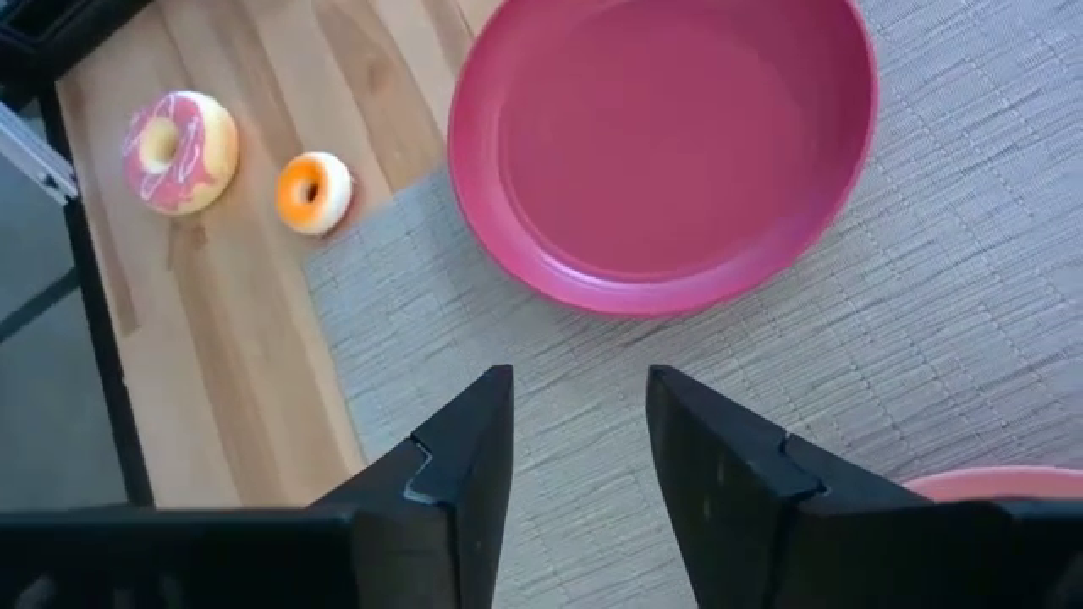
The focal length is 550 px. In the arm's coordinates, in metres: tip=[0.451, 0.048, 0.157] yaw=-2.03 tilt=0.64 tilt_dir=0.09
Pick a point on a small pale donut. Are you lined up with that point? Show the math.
Small pale donut: pixel (178, 151)
Spot straight below the gripper: (688, 401)
Offset right in the image ≈ -0.303 m
Offset up in the image ≈ 0.158 m
Image right, in the arm's axes = (cos(yaw), sin(yaw)) = (cos(-2.03), sin(-2.03)) = (-0.443, -0.896)
Image up, in the arm's axes = (-sin(yaw), cos(yaw)) = (0.896, -0.443)
Move = offset right × image right + offset up × image up = -0.303 × (-0.443, -0.896) + 0.158 × (0.896, -0.443) = (0.276, 0.201) m
Goal = tip + move = (0.451, 0.048) + (0.276, 0.201) = (0.727, 0.249) m
Length of the move = √(0.276² + 0.201²) = 0.341 m
Lined up (within 0.02 m)? 0.341 ≥ 0.02, so no
